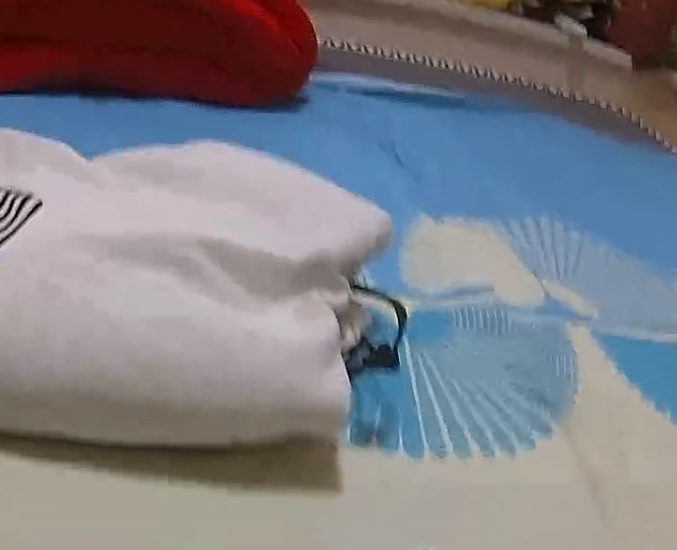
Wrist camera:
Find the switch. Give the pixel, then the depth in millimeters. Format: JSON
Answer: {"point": null, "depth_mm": null}
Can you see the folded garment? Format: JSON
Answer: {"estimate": true}
